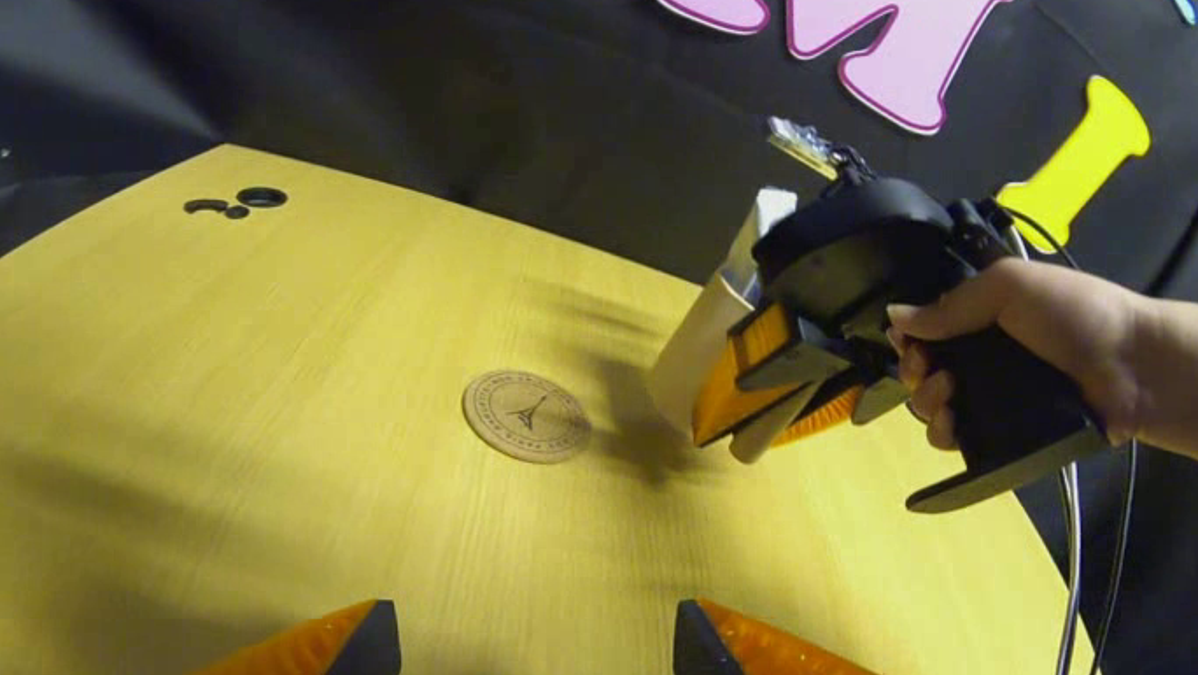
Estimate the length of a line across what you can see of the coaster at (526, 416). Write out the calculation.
Actual span: about 9.6 cm
Edges: (463, 391), (590, 442)
Span in pixels = sqrt((590 - 463)^2 + (442 - 391)^2) = 137 px
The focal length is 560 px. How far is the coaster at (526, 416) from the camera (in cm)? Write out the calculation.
Distance = focal length * actual span / span in pixels = 560 * 9.6 / 137 = 39.2 cm
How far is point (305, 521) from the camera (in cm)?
26.0
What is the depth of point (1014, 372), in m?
0.180
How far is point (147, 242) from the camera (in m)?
0.378
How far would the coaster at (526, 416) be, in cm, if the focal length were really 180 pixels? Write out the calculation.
Distance = focal length * actual span / span in pixels = 180 * 9.6 / 137 = 12.6 cm
